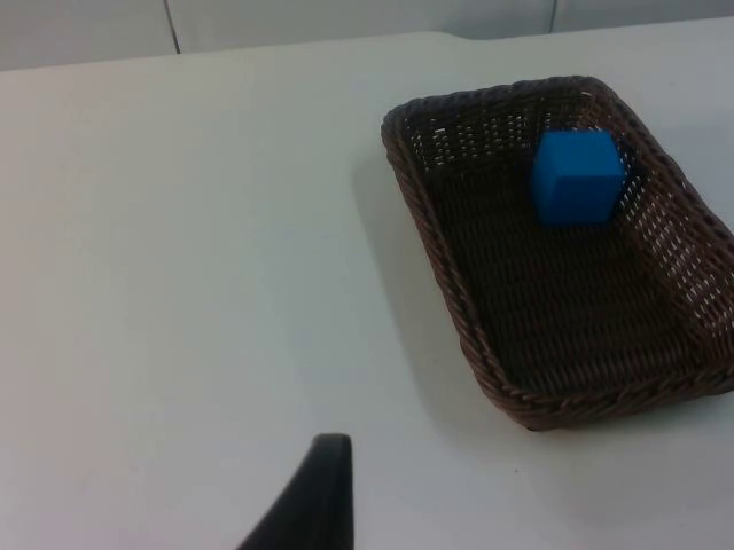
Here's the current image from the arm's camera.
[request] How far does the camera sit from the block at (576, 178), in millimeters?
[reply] I'd say 499mm.
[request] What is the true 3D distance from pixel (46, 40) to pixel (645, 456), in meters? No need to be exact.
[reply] roughly 0.65m
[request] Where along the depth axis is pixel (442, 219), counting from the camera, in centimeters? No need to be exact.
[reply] Roughly 55cm.
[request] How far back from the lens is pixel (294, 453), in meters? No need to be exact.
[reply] Roughly 0.43m.
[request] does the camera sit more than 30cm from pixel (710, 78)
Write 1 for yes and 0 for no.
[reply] 1
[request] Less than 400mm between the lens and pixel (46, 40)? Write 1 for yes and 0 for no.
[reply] 0
